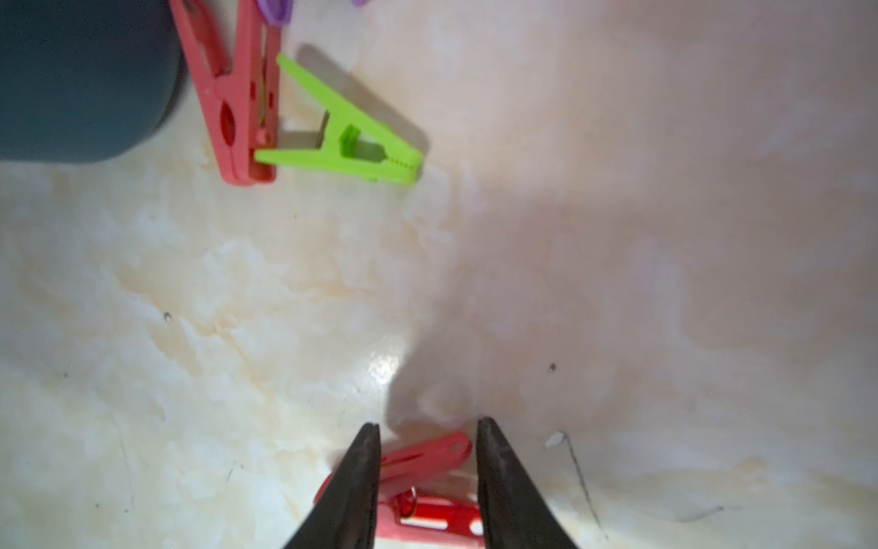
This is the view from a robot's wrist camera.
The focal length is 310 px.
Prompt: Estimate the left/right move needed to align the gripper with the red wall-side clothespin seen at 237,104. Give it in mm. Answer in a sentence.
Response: Compared with the fingertips, the red wall-side clothespin seen at 237,104 sits off to the side by 57 mm to the left.

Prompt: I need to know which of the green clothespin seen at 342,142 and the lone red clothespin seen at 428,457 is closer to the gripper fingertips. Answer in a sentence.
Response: From the fingertips, the nearer of the green clothespin seen at 342,142 and the lone red clothespin seen at 428,457 is the lone red clothespin.

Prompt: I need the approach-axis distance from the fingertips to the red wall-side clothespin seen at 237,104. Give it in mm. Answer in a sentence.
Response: The along-axis distance from the fingertips to the red wall-side clothespin seen at 237,104 works out to 35 mm.

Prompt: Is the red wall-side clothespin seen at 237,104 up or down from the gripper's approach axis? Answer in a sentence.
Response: To aim directly at the red wall-side clothespin seen at 237,104, the end effector must shift, in its own frame, up.

